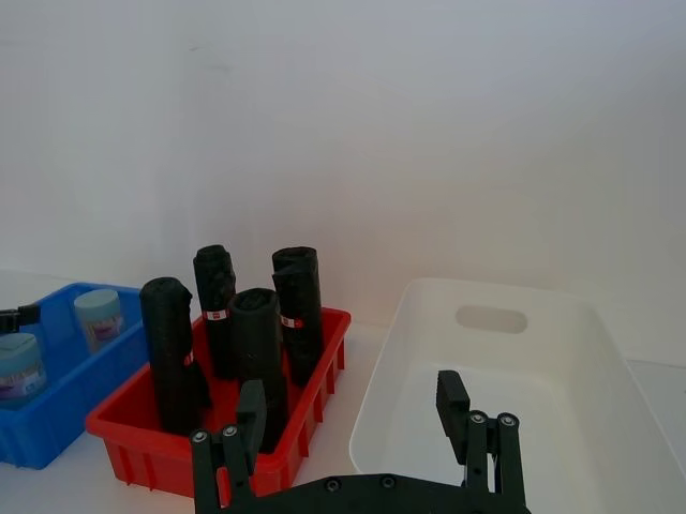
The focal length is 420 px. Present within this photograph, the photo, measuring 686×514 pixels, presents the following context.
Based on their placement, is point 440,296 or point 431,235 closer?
point 440,296

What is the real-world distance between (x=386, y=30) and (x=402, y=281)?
0.312 m

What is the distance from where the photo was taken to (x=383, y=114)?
509 millimetres

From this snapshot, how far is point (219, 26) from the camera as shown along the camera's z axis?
0.526 meters

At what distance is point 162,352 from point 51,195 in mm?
498

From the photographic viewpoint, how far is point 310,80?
0.519 m

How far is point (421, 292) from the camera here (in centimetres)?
49.0

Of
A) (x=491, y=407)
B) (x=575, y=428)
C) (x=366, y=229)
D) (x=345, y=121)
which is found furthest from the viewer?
(x=366, y=229)

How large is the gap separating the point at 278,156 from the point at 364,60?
0.166m

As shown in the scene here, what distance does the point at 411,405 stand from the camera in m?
0.454

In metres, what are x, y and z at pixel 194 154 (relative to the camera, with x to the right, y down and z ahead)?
(-0.210, -0.147, 0.602)

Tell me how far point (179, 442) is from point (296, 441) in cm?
9.5

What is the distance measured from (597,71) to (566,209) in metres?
0.148

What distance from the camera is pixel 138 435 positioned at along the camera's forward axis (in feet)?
1.090

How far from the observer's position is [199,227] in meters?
0.645

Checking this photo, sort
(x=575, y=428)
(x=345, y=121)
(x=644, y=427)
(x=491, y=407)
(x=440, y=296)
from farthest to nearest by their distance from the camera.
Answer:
(x=345, y=121) > (x=440, y=296) > (x=491, y=407) > (x=575, y=428) > (x=644, y=427)

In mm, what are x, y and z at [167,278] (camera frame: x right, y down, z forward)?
(-157, 19, 382)

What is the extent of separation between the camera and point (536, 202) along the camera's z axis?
497 millimetres

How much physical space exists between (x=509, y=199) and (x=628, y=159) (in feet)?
0.416

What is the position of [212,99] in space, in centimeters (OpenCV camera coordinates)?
(-17.2, -21.3, 56.3)

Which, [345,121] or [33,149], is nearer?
[345,121]

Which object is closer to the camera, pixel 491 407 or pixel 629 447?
pixel 629 447

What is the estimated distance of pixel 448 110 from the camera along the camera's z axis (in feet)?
1.598
